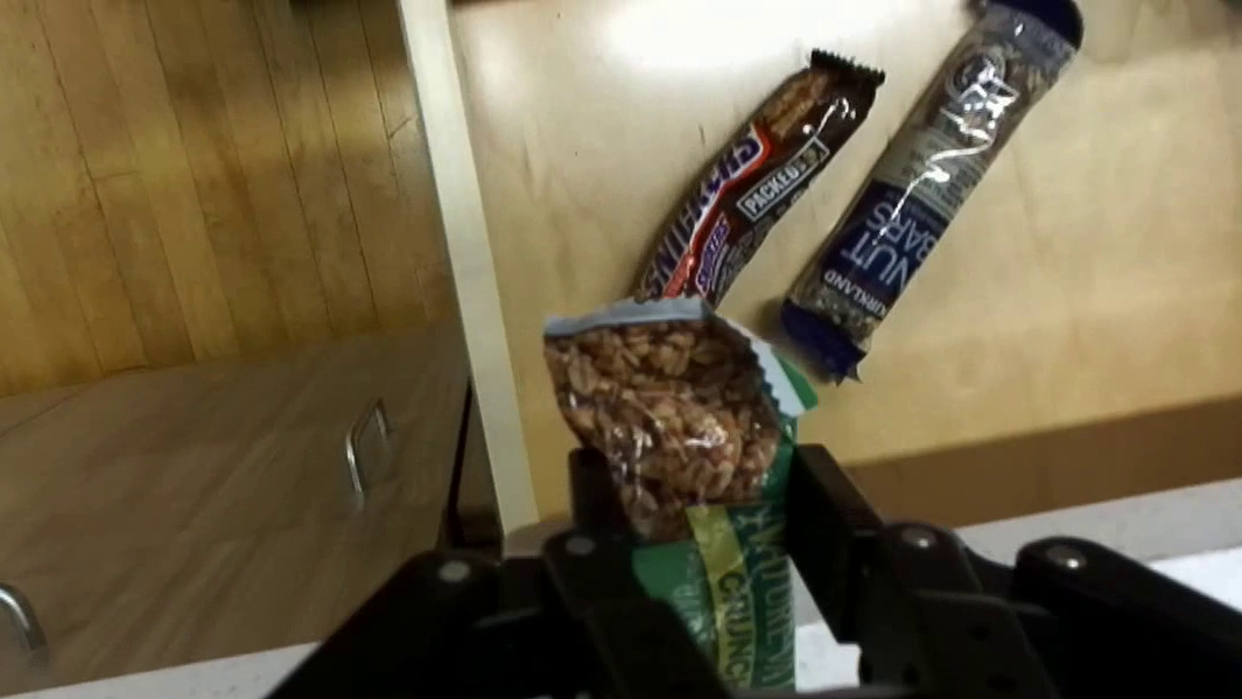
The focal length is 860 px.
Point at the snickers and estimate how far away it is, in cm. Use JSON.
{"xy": [753, 180], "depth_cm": 32.5}
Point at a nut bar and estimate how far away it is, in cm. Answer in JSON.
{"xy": [928, 188], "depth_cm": 33.3}
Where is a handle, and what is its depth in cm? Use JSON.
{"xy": [351, 453], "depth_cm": 47.8}
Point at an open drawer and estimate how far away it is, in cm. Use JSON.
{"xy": [1132, 293], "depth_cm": 36.2}
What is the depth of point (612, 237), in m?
0.34
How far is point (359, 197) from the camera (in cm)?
99.7
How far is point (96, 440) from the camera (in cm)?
71.7
